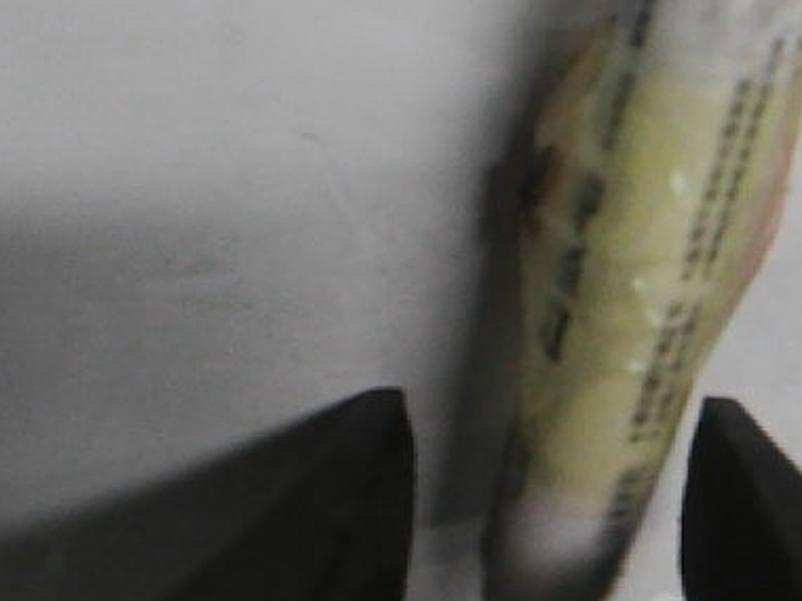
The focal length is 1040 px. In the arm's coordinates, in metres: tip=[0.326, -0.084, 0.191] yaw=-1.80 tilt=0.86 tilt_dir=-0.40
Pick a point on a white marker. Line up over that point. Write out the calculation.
White marker: pixel (667, 281)
Where the gripper would land: (548, 470)
Gap right in the picture ≈ 0.002 m
Gap up in the picture ≈ 0.008 m
Picture right, in the arm's axes = (cos(yaw), sin(yaw)) = (cos(-1.80), sin(-1.80)) = (-0.227, -0.974)
Picture up, in the arm's axes = (-sin(yaw), cos(yaw)) = (0.974, -0.227)
Move = gap right * picture right + gap up * picture up = 0.002 * (-0.227, -0.974) + 0.008 * (0.974, -0.227) = (0.007, -0.004) m
Target = tip + move = (0.326, -0.084) + (0.007, -0.004) = (0.333, -0.088) m
Distance to move = sqrt(0.007^2 + (-0.004)^2) = 0.008 m
Lined up before moving (within 0.02 m)? 0.008 < 0.02, so yes
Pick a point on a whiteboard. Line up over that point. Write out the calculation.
Whiteboard: pixel (129, 28)
Where the gripper would land: (548, 470)
Gap right in the picture ≈ -0.046 m
Gap up in the picture ≈ 0.030 m
Picture right, in the arm's axes = (cos(yaw), sin(yaw)) = (cos(-1.80), sin(-1.80)) = (-0.227, -0.974)
Picture up, in the arm's axes = (-sin(yaw), cos(yaw)) = (0.974, -0.227)
Move = gap right * picture right + gap up * picture up = -0.046 * (-0.227, -0.974) + 0.030 * (0.974, -0.227) = (0.040, 0.038) m
Target = tip + move = (0.326, -0.084) + (0.040, 0.038) = (0.366, -0.046) m
Distance to move = sqrt(0.040^2 + 0.038^2) = 0.055 m
Lined up before moving (within 0.02 m)? 0.055 >= 0.02, so no
